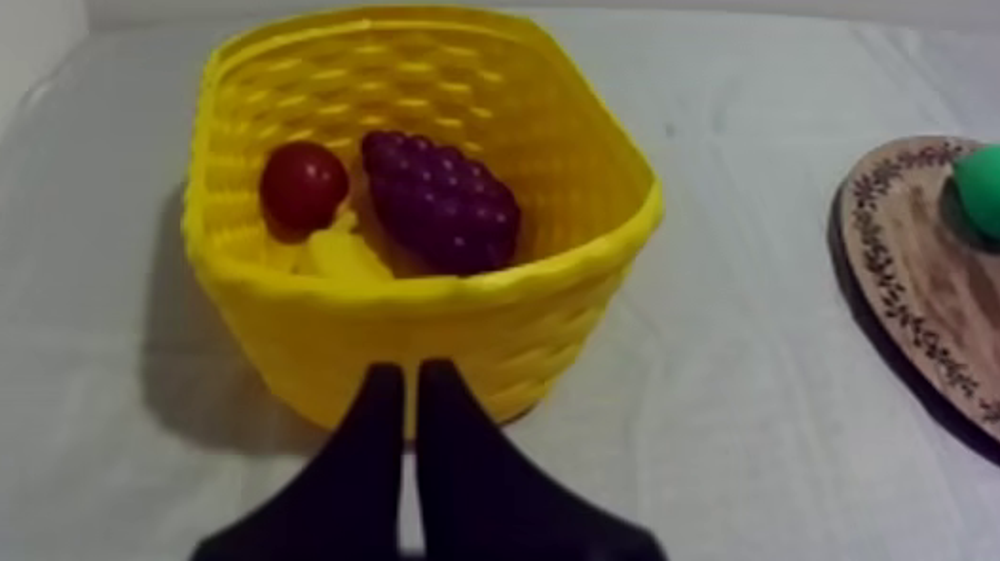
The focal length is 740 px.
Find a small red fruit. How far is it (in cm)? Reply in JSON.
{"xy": [304, 186], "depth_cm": 41.3}
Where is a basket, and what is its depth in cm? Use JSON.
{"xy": [553, 304], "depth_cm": 25.9}
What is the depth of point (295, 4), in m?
0.698
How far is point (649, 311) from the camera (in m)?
0.373
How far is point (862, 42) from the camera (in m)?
0.614
